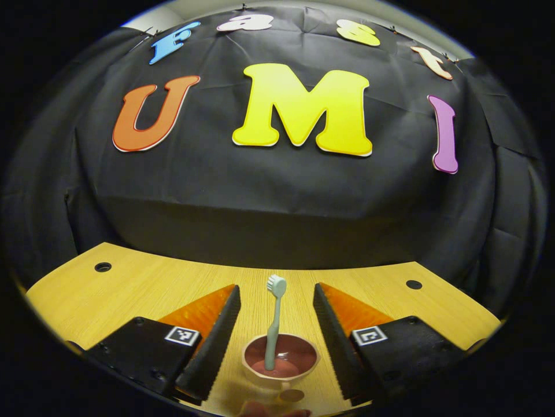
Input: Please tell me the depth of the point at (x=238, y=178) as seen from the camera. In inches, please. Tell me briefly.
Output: The depth is 15.6 inches.
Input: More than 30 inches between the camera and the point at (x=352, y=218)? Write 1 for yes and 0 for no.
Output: 0
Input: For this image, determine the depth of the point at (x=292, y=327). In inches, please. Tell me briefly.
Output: The depth is 9.1 inches.
